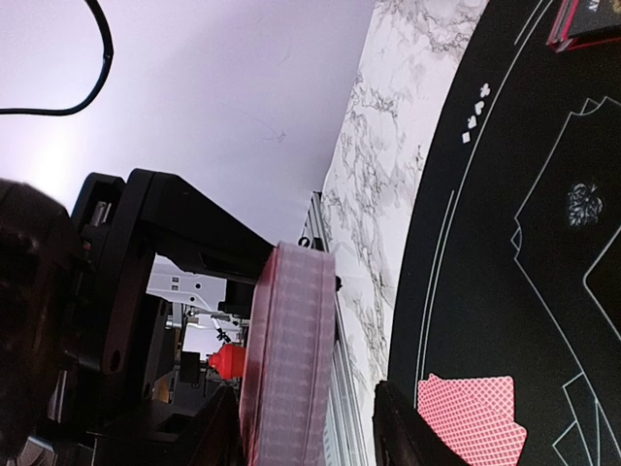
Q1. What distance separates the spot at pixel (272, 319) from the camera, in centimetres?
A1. ~7.6 centimetres

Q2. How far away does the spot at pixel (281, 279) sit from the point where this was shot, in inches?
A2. ~3.1 inches

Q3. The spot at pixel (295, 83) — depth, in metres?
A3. ~0.501 metres

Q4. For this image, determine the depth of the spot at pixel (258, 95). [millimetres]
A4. ~514 millimetres

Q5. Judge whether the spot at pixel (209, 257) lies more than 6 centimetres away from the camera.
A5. Yes

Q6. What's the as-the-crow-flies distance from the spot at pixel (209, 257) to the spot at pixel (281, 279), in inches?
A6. ~2.3 inches

